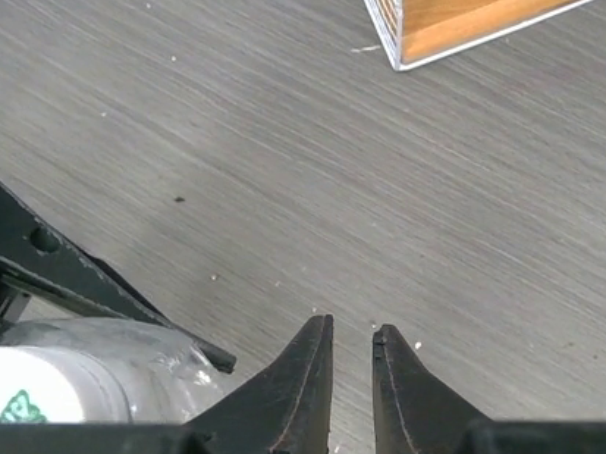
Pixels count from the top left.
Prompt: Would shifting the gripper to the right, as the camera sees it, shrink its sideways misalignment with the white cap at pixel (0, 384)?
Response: no

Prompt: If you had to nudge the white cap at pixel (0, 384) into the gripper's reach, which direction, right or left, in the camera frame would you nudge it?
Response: right

